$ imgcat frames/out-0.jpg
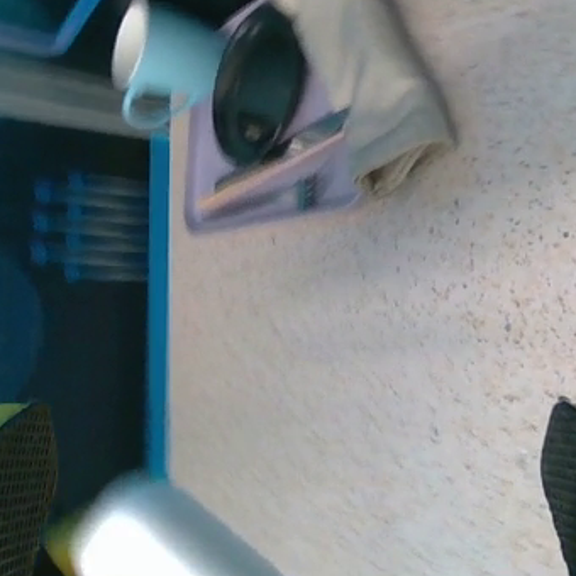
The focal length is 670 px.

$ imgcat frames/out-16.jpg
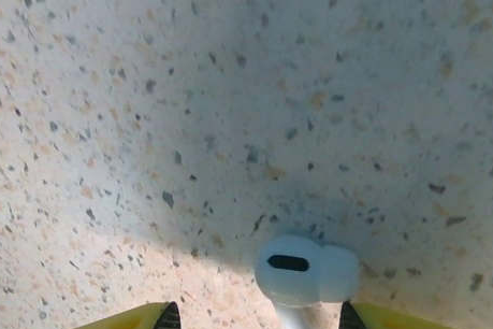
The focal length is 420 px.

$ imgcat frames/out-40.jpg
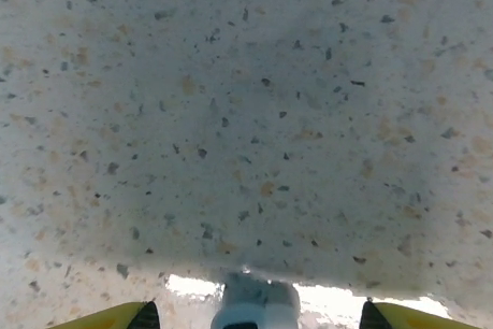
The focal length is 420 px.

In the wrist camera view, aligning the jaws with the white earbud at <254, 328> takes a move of zero centimetres left and one centimetre down.
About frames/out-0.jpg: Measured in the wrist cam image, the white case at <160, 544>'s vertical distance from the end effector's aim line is eight centimetres down.
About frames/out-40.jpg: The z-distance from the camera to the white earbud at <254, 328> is eleven centimetres.
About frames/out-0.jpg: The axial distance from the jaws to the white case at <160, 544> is four centimetres.
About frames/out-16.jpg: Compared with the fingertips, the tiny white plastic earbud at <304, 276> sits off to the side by one centimetre right.
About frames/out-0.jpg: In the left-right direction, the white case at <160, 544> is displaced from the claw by three centimetres left.
